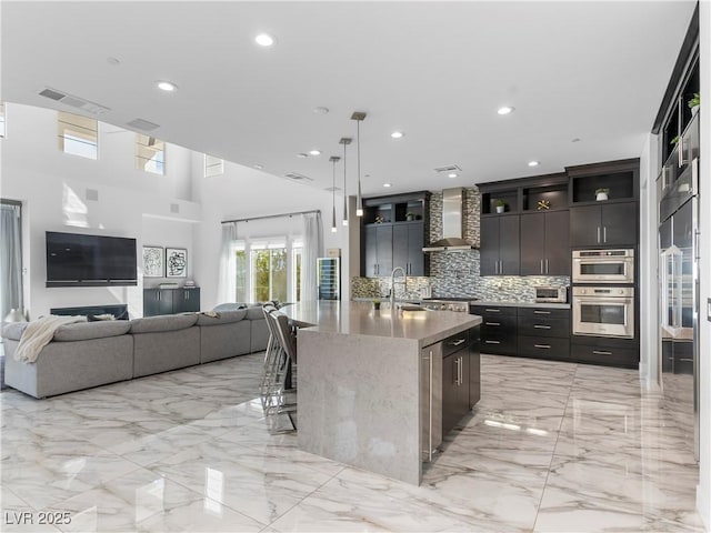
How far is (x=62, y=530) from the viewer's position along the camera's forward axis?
202cm

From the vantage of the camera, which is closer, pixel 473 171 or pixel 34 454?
pixel 34 454

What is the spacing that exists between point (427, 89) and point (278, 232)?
6505mm

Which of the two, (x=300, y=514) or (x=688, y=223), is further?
(x=688, y=223)

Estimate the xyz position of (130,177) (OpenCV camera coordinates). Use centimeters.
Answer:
(-507, -202, 925)

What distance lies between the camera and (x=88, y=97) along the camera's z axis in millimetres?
3523

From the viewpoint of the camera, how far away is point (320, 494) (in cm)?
236

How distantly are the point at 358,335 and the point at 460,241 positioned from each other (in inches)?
187

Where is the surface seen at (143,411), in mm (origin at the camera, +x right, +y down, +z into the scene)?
(-1942, 1330, 3766)

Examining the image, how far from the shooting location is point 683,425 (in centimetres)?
301

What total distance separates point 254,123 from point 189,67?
1174mm

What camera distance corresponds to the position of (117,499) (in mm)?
2309

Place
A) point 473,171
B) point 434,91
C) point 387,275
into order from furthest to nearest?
point 387,275, point 473,171, point 434,91

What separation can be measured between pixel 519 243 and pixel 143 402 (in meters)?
5.60

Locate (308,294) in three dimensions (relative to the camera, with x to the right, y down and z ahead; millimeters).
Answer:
(-1012, 607, 8797)

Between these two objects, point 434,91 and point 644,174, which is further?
point 644,174

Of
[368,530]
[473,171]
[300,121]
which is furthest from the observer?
[473,171]

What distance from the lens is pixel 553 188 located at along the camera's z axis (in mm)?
6605

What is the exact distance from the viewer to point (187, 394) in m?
4.29

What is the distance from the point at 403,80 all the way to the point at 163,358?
4.23 meters

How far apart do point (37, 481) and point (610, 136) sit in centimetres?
588

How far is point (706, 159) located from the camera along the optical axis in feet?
7.04

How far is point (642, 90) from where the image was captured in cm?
343
